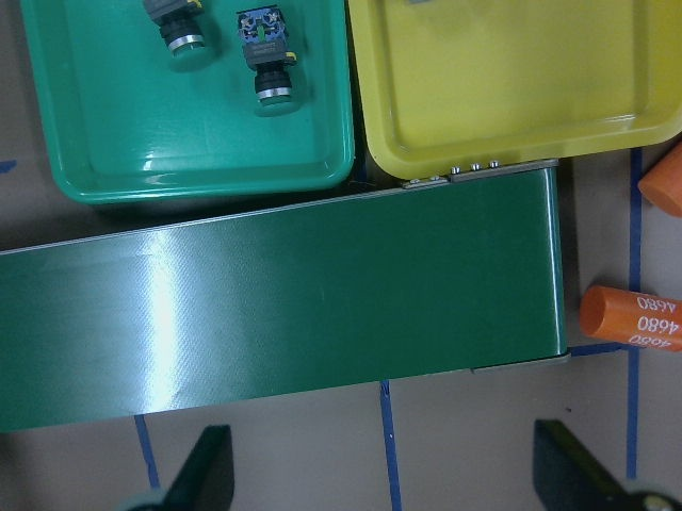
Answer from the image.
Input: Next: depth of the spot at (106, 230) minus depth of the spot at (441, 196). (Unit: centimeters)
Output: The gap is 7.9 cm.
Input: The spot at (237, 274) or the spot at (1, 447), farther from camera?
Output: It's the spot at (1, 447).
Input: What's the camera depth reading for the spot at (60, 164)? (Unit: centimeters)
Output: Around 40.7 cm.
Input: Between the spot at (1, 447) and the spot at (44, 109), what's the distance? (Unit: centimeters)
Output: Close to 34.6 cm.
Input: What's the length of the vector from the spot at (237, 274) to the spot at (60, 164)? (Unit: centimeters)
Output: It's about 17.9 cm.
Input: Give me the depth of the spot at (360, 125). (Unit: centimeters)
Output: 41.7 cm, roughly.
